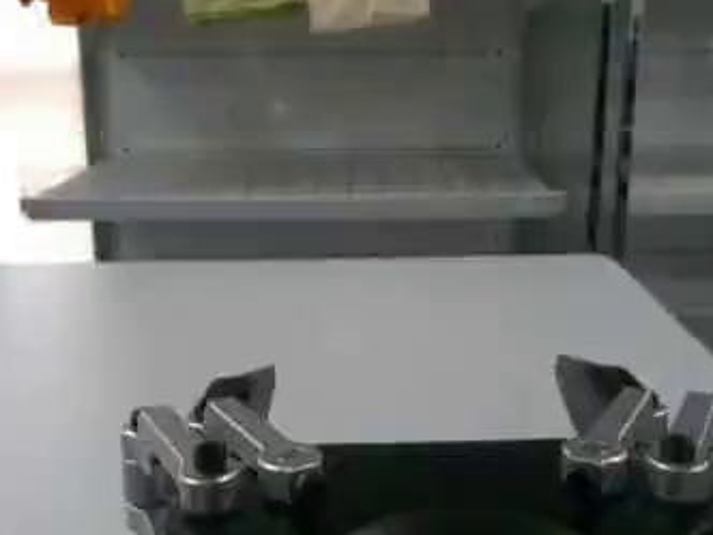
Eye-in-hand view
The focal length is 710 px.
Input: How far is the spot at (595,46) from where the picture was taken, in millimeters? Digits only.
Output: 1014
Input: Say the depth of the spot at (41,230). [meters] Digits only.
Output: 1.817
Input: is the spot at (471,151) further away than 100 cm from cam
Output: Yes
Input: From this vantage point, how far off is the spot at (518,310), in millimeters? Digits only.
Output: 538
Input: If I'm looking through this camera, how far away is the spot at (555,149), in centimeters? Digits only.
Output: 125.2
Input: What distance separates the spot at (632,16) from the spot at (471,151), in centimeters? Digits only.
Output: 55.2
